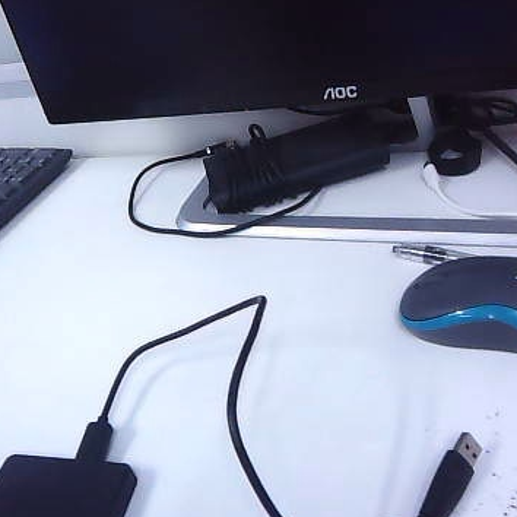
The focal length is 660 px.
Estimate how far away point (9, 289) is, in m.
0.547
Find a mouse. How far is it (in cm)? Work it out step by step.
Position in the image: (495, 303)
Opposite edges: (491, 347), (501, 257)
Size in the image = √((501 − 491)² + (347 − 257)²) = 91 px
Physical size ≈ 5.0 cm
Depth = focal length × physical size ÷ size in the image = 660 × 5.0 ÷ 91 = 36.3 cm
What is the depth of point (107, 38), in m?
0.521
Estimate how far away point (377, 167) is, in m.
0.542
